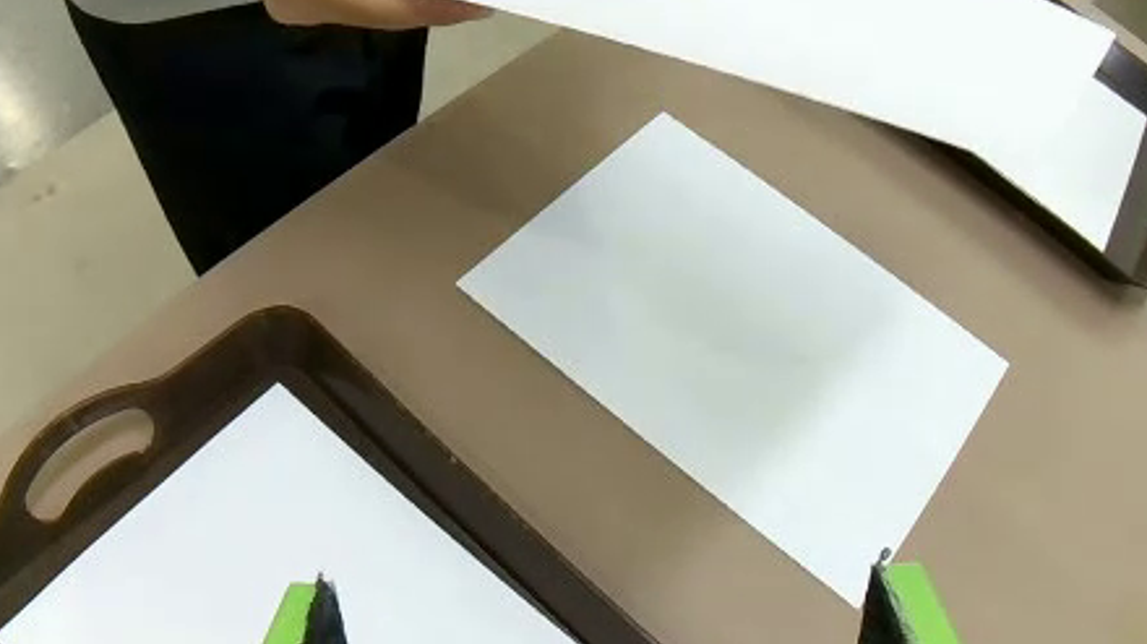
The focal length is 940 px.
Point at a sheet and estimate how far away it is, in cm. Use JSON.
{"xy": [741, 335], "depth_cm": 56.4}
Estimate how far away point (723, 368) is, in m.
0.549
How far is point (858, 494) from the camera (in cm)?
51.7
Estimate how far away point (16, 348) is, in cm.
138.9
